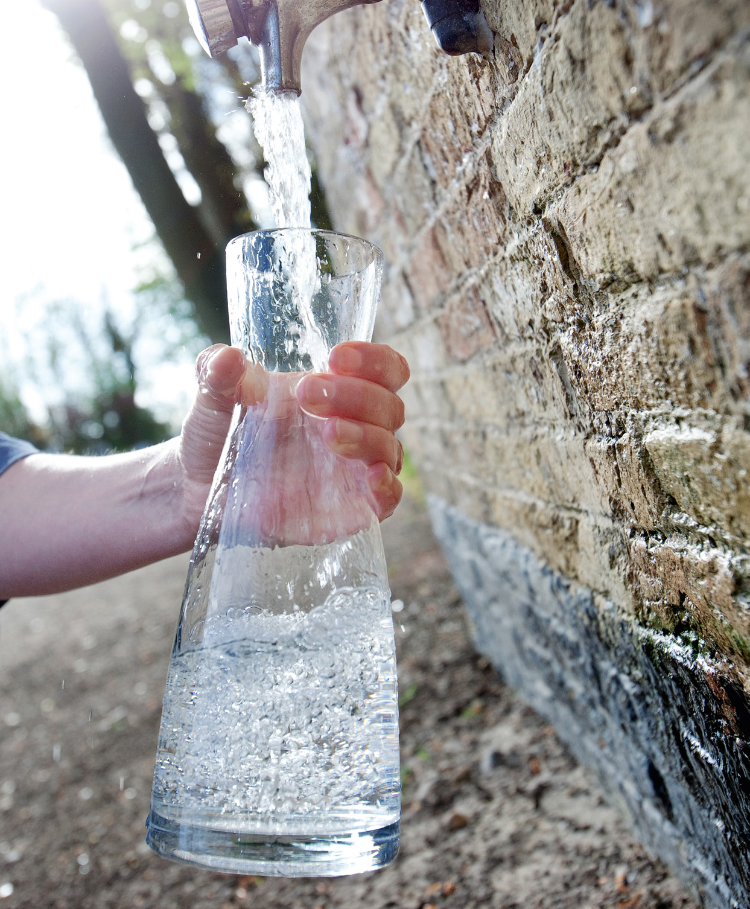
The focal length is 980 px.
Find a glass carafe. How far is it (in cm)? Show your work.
Location: (283, 602)
Edge pixels: (274, 870), (301, 229)
Size in pixels = sqrt((301 - 274)**2 + (870 - 229)**2) = 642 px
Real size ~ 26.5 cm
Distance from the camera = focal length * real size / size in pixels = 980 * 26.5 / 642 = 40.5 cm
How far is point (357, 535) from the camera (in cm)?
42.3
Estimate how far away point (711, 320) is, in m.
0.313
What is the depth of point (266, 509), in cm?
41.9
